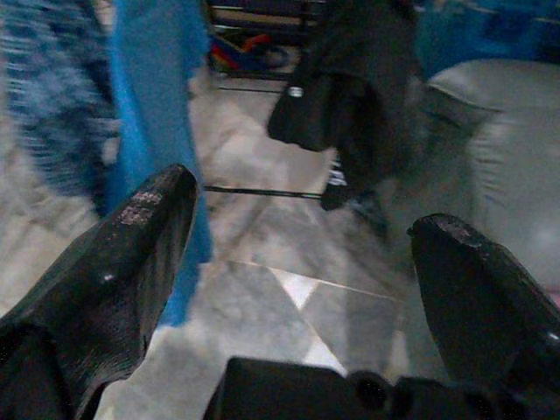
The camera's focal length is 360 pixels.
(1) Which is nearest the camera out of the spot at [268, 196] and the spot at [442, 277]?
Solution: the spot at [442, 277]
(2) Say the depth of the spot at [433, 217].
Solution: 3.8 inches
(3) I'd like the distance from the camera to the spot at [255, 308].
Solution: 32.0 inches
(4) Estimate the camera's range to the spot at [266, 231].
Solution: 38.1 inches
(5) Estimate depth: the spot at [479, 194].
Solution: 17.0 inches
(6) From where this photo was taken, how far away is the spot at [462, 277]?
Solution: 3.0 inches
